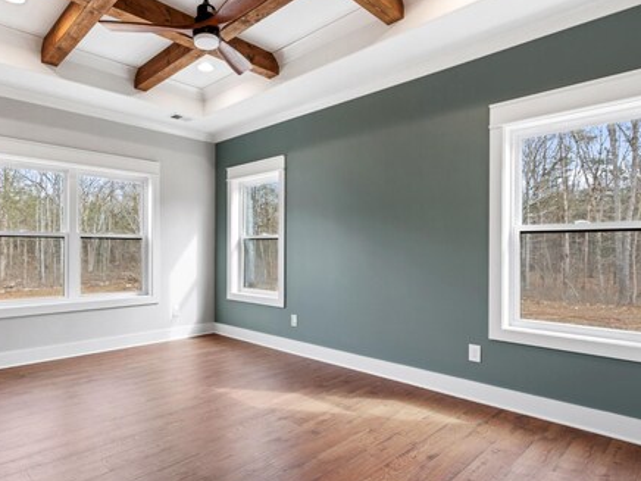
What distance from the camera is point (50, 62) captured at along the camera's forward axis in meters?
3.61

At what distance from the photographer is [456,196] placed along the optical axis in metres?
3.64

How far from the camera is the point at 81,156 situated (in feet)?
14.4

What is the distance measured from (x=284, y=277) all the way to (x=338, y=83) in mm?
2129

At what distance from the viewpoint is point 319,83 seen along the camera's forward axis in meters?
4.20

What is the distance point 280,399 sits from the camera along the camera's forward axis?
3.33 metres

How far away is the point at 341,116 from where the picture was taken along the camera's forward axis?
4.47 metres

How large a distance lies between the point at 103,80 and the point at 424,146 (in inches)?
123

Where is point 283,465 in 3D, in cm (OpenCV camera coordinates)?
(-21, 122, 232)

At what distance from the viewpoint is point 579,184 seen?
3.25m

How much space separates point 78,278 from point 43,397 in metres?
1.65

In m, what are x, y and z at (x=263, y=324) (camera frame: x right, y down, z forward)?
(-0.70, 1.01, 5.15)

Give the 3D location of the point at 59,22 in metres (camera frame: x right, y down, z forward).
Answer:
(-2.13, -1.78, 3.31)

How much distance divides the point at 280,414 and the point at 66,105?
12.4ft

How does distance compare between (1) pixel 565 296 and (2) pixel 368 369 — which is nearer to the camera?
(1) pixel 565 296

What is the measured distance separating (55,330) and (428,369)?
12.1ft

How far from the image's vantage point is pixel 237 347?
4.95 metres

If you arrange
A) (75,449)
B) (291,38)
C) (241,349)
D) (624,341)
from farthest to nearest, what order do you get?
(241,349), (291,38), (624,341), (75,449)

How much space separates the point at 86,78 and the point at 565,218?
4.26 m

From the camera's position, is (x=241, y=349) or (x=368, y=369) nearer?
(x=368, y=369)

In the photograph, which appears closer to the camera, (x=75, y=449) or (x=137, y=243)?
(x=75, y=449)

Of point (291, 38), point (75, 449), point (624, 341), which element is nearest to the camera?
point (75, 449)

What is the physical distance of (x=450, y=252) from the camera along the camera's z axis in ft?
12.0
